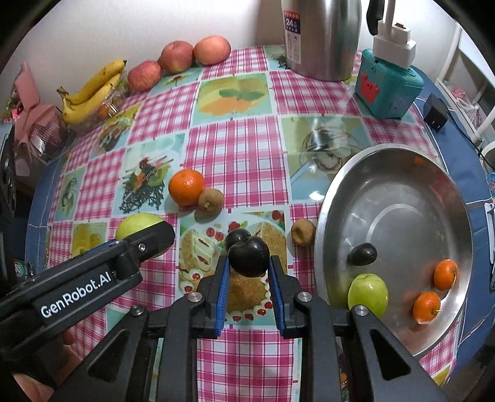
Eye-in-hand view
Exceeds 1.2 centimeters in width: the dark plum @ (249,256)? yep
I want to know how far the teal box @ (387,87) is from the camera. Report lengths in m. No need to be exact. 0.14 meters
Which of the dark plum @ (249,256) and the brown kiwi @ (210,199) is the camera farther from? the brown kiwi
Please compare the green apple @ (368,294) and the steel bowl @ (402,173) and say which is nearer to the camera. the green apple
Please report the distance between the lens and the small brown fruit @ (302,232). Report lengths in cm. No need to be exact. 16 centimeters
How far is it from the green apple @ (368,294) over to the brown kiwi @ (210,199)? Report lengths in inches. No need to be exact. 6 inches
